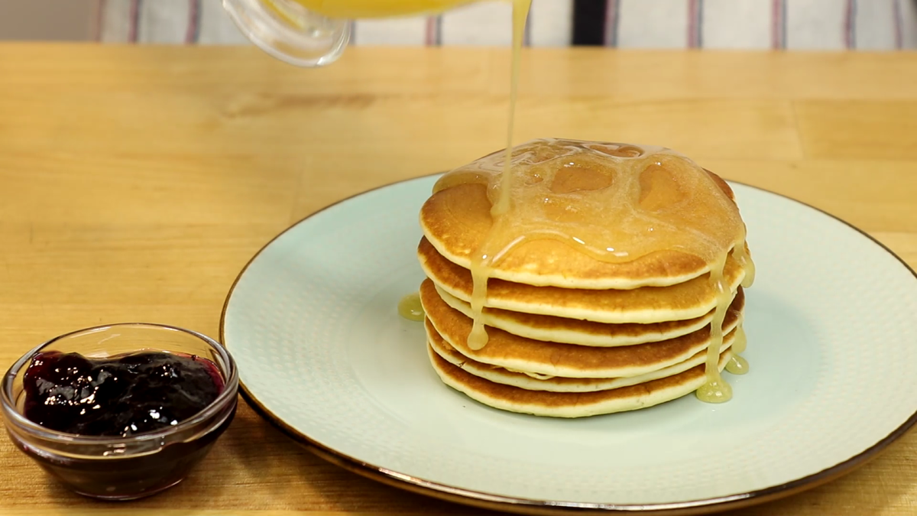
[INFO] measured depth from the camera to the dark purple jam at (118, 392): 49 centimeters
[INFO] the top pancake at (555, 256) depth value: 53 centimeters
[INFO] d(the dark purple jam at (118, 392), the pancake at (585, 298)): 16 centimeters
